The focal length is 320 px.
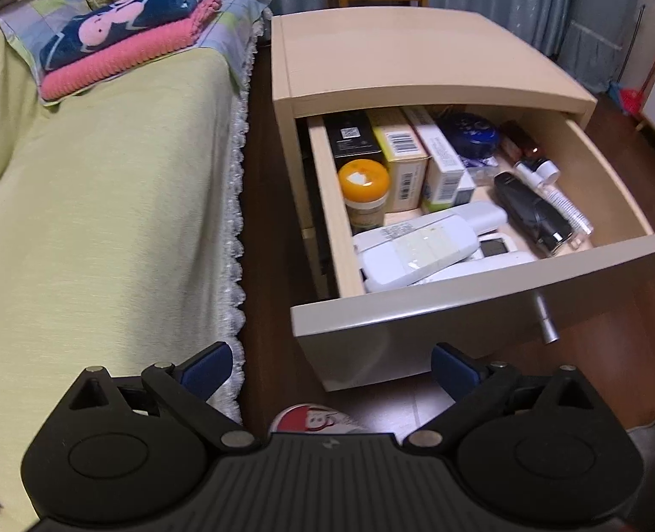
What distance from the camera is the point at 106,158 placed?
0.341 meters

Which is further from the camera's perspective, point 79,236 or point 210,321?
point 210,321

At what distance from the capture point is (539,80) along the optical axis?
264mm

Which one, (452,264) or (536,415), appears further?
(452,264)

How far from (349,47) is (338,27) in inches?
3.57

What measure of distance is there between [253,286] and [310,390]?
0.251m

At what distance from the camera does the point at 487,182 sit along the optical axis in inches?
13.66

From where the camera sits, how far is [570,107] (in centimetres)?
26.4

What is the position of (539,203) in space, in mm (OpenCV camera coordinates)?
(242, -73, 304)

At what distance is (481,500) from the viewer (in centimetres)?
3.9

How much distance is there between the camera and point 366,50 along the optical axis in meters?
0.295

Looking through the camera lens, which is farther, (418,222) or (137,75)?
(137,75)

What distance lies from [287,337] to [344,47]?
501 millimetres

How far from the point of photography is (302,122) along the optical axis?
0.283 metres

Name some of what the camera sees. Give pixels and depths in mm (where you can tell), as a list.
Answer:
- orange-lidded jar [363,180]: 253 mm
- black case [532,212]: 299 mm
- drawer [480,287]

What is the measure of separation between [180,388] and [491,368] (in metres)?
0.096

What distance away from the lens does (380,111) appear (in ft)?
1.017

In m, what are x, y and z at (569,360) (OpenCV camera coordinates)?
(0.536, 0.206, 0.537)
